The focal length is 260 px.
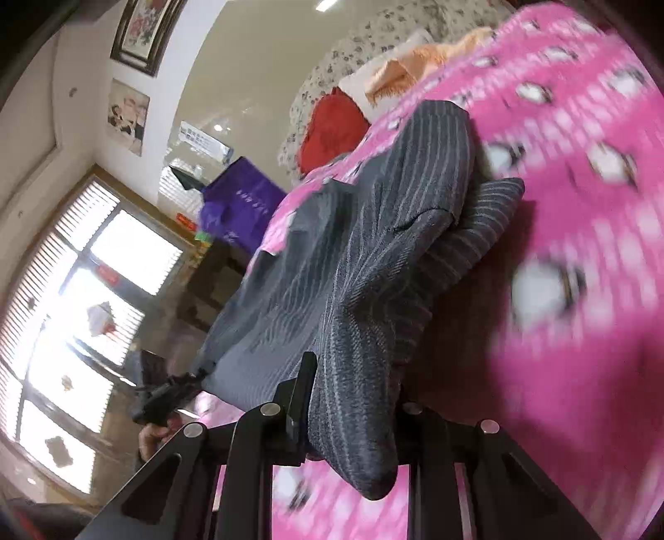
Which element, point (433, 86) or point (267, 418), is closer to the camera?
point (267, 418)

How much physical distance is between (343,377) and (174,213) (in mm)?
2977

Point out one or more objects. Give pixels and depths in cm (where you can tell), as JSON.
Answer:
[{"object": "red heart pillow", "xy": [332, 128], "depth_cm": 82.1}, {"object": "pink dotted bedspread", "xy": [581, 207]}, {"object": "dark grey striped garment", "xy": [373, 232]}, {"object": "purple bag", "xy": [240, 199], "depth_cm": 83.0}]

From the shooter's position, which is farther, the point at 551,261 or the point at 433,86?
the point at 433,86

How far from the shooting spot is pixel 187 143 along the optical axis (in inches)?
58.45

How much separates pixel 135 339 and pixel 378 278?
2.763 metres

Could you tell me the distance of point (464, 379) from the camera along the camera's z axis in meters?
0.127

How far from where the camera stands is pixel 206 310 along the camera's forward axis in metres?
2.343

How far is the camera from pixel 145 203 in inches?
86.35

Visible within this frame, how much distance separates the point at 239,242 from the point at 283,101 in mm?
882

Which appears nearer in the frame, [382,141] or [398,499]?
[398,499]

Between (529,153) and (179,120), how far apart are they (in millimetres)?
2088

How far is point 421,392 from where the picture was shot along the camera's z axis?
14.2 centimetres

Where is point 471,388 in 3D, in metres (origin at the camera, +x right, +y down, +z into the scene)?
(0.075, 0.052, 0.120)

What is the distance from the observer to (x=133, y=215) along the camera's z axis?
83.38 inches

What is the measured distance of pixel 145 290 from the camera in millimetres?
2125

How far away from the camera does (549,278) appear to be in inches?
4.34

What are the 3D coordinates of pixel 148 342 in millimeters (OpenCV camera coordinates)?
(-1869, 484, 2044)
